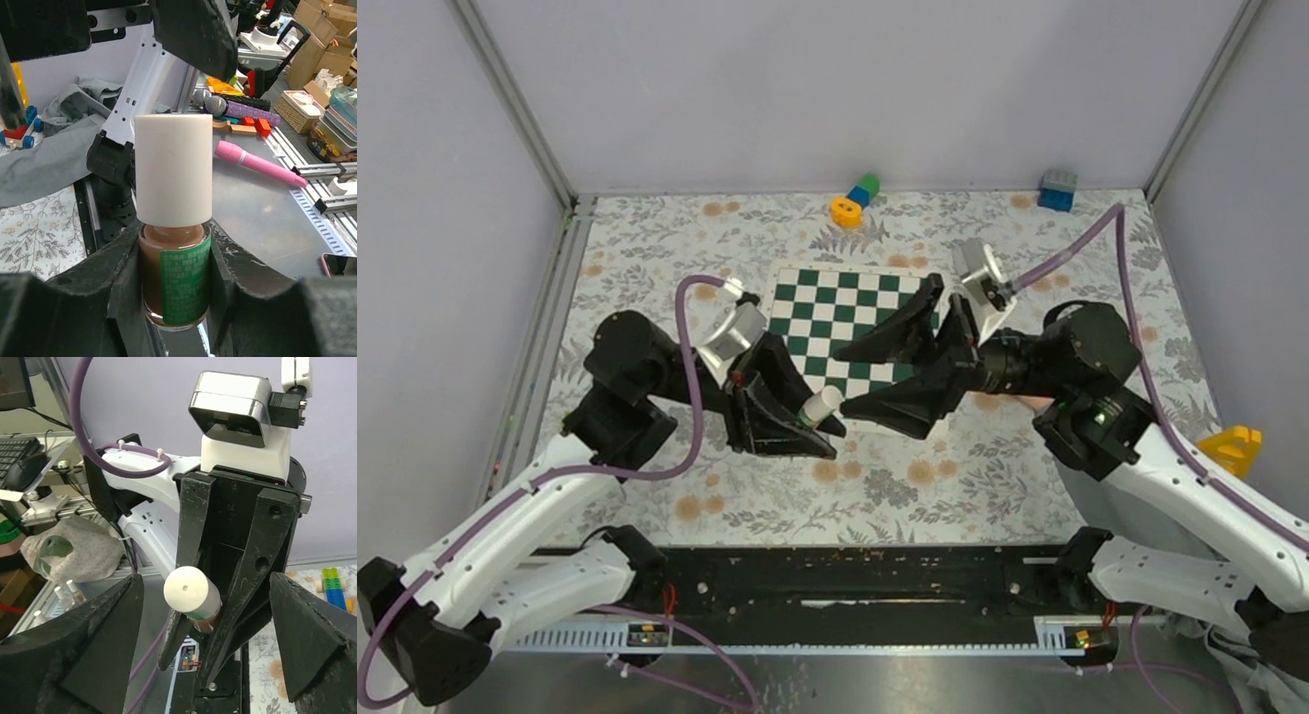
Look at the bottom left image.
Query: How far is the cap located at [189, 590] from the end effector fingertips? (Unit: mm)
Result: approximately 13 millimetres
